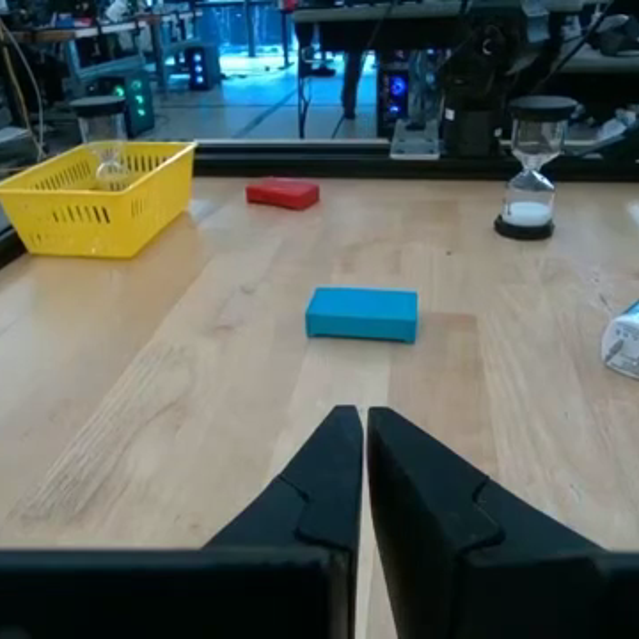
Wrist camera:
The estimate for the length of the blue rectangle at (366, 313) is 2.4 inches.
